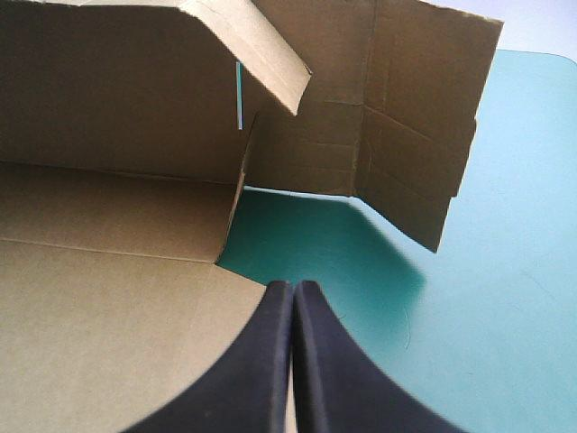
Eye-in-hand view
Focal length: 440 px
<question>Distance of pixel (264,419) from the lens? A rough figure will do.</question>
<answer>0.06 metres</answer>
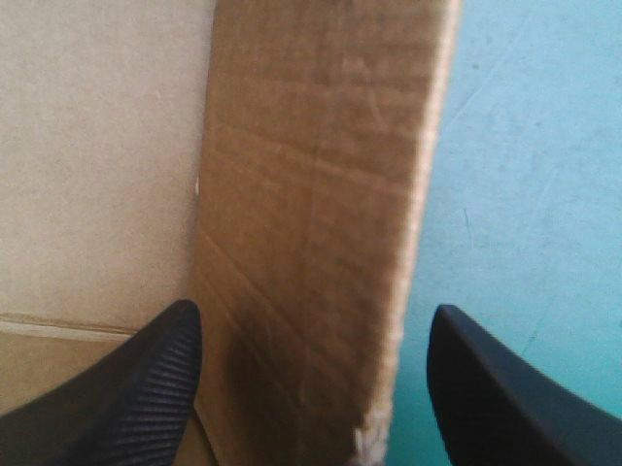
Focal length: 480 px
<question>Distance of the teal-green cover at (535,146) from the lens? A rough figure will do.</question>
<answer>0.17 metres</answer>
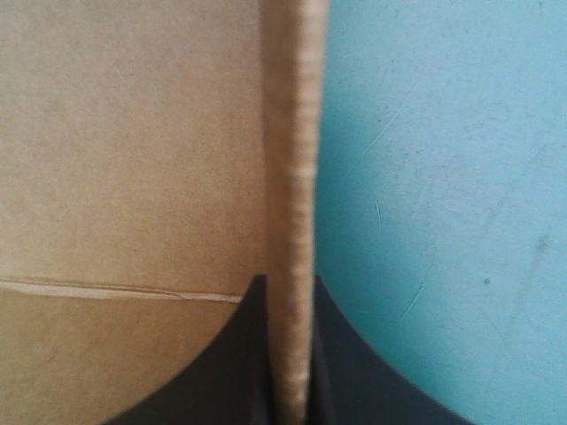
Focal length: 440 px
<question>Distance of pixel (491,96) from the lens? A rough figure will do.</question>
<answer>0.26 metres</answer>
